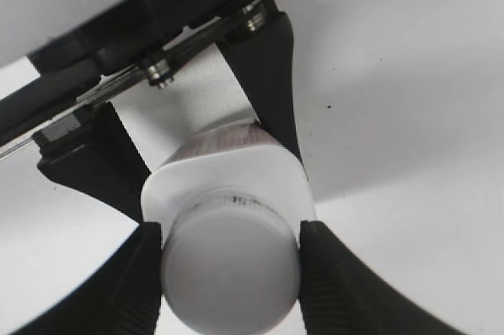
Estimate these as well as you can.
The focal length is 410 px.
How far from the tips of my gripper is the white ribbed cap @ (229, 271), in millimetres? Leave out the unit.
20
